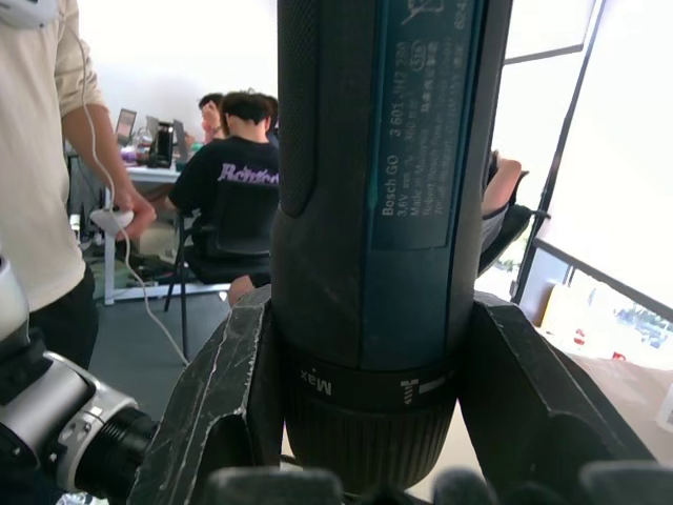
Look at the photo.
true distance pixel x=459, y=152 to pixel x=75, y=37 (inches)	33
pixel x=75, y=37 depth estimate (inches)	27
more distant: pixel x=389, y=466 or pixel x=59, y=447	pixel x=59, y=447
